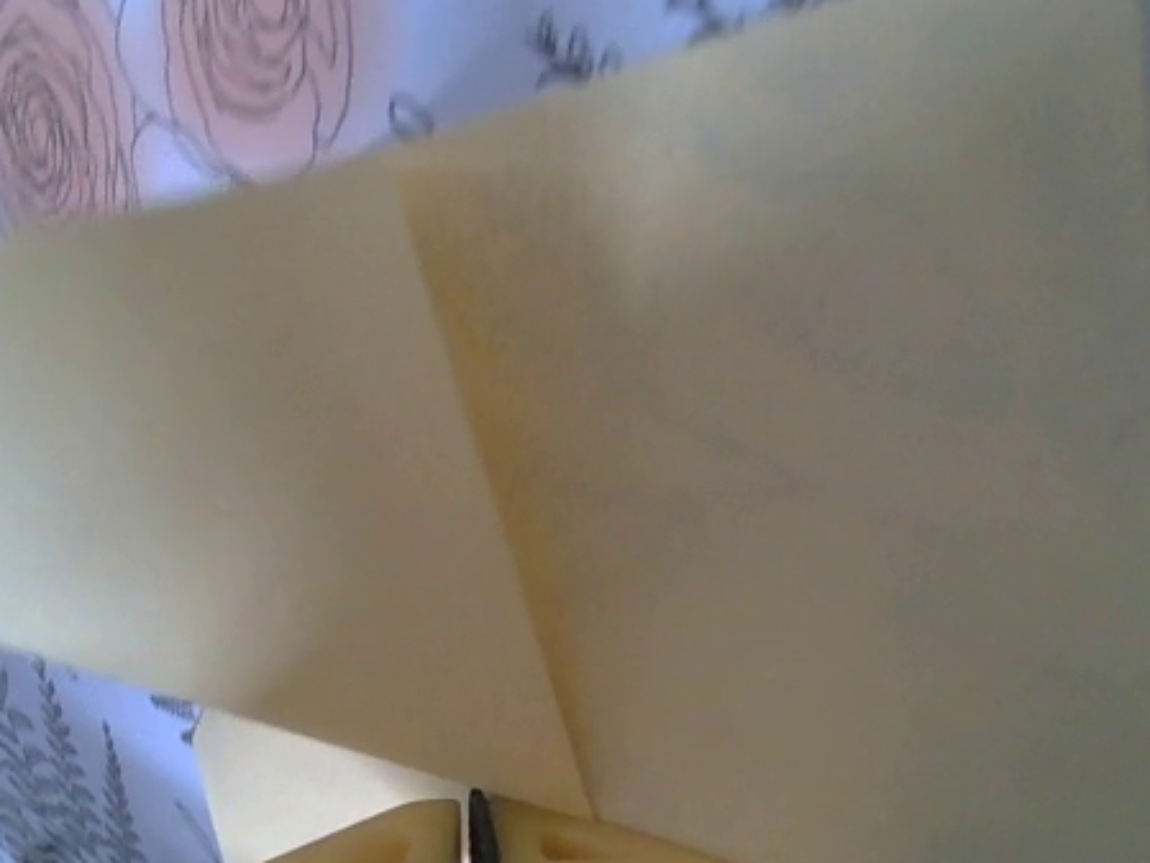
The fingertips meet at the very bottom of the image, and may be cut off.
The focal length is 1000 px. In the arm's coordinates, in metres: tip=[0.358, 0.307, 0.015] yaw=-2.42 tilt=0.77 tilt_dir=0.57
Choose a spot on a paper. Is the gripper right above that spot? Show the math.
Paper: at (795, 487)
Going straight down, the gripper lands at: (490, 832)
Error right in the picture ≈ 0.027 m
Error up in the picture ≈ 0.041 m
Picture right, in the arm's axes = (cos(yaw), sin(yaw)) = (cos(-2.42), sin(-2.42)) = (-0.751, -0.661)
Picture up, in the arm's axes = (-sin(yaw), cos(yaw)) = (0.661, -0.751)
Move = error right × picture right + error up × picture up = 0.027 × (-0.751, -0.661) + 0.041 × (0.661, -0.751) = (0.007, -0.049) m
Goal = tip + move = (0.358, 0.307) + (0.007, -0.049) = (0.365, 0.258) m
Distance to move = √(0.007² + (-0.049)²) = 0.049 m
Lined up (within 0.02 m)? 0.049 ≥ 0.02, so no
